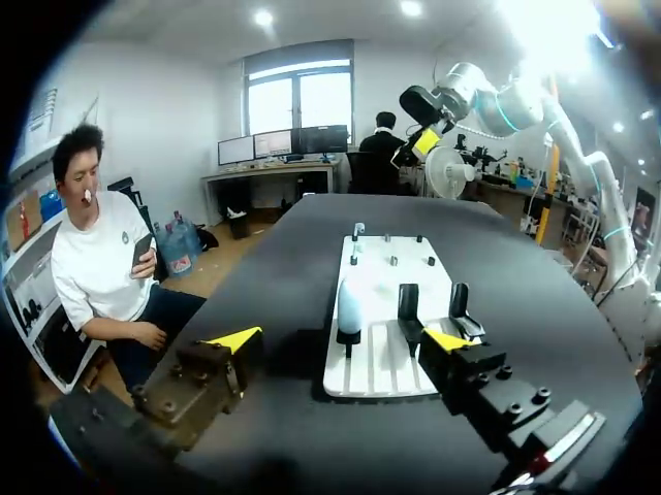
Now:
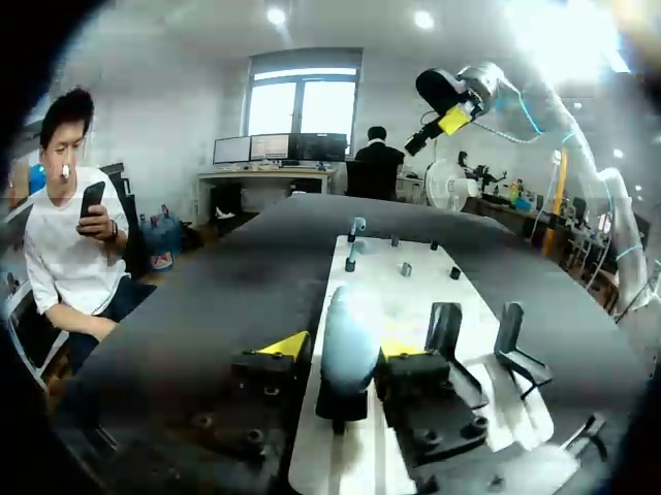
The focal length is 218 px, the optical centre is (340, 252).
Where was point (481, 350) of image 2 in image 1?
[440, 314]
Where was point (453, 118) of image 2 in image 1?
[427, 138]
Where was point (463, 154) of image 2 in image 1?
[461, 136]
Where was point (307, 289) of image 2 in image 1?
[324, 280]
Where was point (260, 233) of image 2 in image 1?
[278, 240]
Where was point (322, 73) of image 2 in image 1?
[316, 67]
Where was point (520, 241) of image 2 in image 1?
[507, 226]
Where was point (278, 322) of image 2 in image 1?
[308, 303]
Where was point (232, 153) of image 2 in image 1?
[237, 153]
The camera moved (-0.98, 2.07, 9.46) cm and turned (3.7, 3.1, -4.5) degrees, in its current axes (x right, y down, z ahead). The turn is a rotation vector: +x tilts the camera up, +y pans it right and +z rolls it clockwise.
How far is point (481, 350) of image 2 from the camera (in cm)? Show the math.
Match in image 1: (440, 314)
Lens distortion: too large to triangulate
Depth ≈ 12.3 cm
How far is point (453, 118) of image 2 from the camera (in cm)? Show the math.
Match in image 1: (427, 138)
Lens distortion: too large to triangulate
Depth ≈ 20.2 cm
